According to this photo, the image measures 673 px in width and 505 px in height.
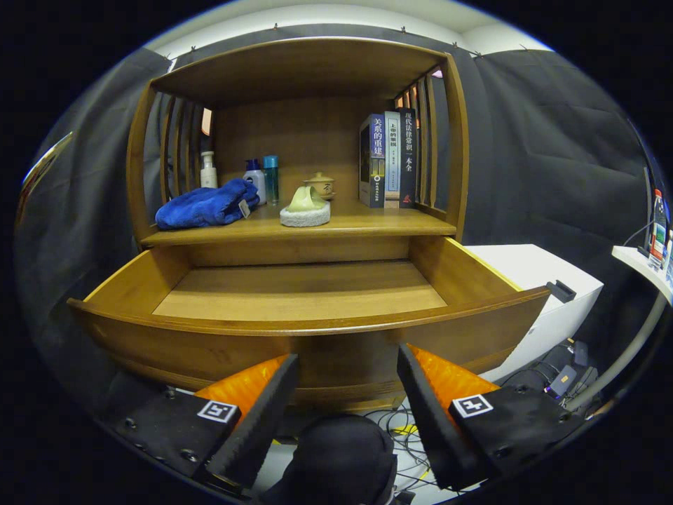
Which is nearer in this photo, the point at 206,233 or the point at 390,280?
the point at 206,233

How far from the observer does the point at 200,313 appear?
319 millimetres

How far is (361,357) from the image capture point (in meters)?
0.142

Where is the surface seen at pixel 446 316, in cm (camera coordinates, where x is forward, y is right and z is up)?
(13.4, 7.2, -4.8)

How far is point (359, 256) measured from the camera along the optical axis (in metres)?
0.478

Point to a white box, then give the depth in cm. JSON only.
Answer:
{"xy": [542, 280], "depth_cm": 39.7}

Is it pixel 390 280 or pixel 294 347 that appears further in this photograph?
pixel 390 280

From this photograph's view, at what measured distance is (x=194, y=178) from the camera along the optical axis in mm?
499

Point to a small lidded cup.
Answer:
[320,185]

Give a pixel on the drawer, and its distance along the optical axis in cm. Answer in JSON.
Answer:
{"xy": [311, 330], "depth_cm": 12.9}

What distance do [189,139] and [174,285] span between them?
409 millimetres

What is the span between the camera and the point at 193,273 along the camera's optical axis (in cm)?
45.5

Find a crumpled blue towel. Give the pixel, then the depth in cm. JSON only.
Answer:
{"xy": [206, 205], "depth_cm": 34.7}

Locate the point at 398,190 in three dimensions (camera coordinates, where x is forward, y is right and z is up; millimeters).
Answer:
(475, 135, 157)

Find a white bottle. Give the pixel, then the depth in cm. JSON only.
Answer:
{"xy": [209, 170], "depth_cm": 51.6}

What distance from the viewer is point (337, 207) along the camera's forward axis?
49.4 centimetres

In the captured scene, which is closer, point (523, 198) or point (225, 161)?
point (225, 161)

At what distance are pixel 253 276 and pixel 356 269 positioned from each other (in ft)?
0.686

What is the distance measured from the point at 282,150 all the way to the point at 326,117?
173 millimetres

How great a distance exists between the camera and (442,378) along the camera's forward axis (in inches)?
3.59

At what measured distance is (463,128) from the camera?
0.857 ft

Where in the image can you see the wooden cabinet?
[301,77]

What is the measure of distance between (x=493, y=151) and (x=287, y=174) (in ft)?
3.435
